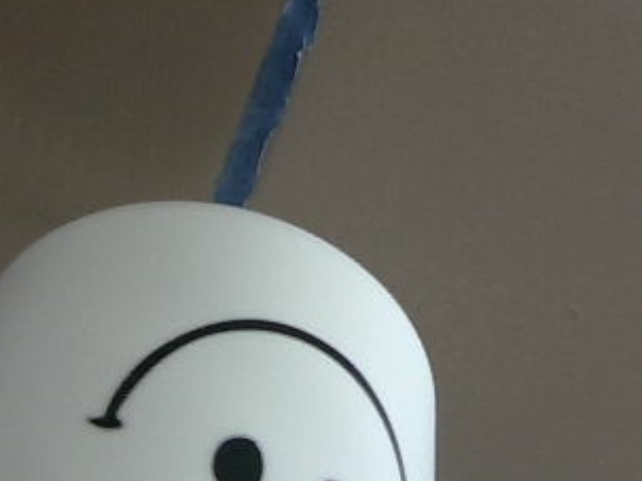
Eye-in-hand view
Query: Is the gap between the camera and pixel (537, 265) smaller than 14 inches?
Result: Yes.
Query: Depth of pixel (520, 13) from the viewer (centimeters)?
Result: Approximately 24.5 centimeters.
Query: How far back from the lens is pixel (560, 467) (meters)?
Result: Approximately 0.306 meters.
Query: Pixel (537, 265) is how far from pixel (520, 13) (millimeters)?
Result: Approximately 72 millimeters.
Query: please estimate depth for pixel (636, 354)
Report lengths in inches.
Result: Approximately 11.5 inches.
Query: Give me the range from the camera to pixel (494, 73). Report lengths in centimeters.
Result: Approximately 25.1 centimeters.
